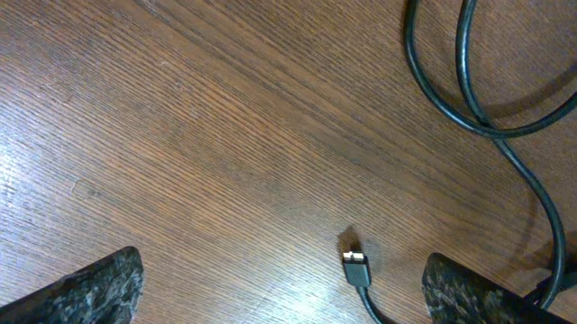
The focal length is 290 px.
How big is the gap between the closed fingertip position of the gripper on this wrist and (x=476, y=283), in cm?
5.3

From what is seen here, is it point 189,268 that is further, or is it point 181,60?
point 189,268

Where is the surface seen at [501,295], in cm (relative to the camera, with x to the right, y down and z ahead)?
(4.9, 3.1, 6.7)

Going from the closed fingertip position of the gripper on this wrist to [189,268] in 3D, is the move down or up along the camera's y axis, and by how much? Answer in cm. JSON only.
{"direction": "down", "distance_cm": 3.0}

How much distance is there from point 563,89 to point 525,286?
141 millimetres

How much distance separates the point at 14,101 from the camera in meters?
0.143

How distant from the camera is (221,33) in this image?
148mm

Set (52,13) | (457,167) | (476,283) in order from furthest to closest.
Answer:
1. (457,167)
2. (52,13)
3. (476,283)

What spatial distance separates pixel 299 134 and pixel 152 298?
133mm

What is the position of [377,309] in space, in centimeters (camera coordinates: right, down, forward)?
(6.1, 10.1, 20.1)

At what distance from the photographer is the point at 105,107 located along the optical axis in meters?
0.149

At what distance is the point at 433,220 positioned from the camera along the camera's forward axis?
190mm

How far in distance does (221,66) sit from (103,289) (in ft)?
0.375

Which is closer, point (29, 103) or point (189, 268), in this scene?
point (29, 103)

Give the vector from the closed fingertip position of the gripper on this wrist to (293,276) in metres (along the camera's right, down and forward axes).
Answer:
(0.004, 0.039, 0.091)

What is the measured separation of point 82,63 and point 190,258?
11.9cm

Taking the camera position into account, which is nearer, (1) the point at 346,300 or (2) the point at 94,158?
(2) the point at 94,158

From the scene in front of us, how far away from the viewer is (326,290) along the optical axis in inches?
7.54

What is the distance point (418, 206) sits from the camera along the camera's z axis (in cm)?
18.6

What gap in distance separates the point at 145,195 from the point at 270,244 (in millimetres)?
77

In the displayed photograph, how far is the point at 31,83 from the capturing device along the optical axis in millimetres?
142

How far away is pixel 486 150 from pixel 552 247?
3.86 inches

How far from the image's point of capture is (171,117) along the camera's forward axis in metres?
0.155

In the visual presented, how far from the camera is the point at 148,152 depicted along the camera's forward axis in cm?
15.7

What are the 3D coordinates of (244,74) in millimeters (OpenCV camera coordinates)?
(-23, -47, 154)

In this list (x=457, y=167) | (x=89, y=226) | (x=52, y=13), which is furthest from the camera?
(x=457, y=167)

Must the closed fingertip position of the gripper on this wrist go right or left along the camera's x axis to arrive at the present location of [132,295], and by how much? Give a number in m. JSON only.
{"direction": "left", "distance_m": 0.047}
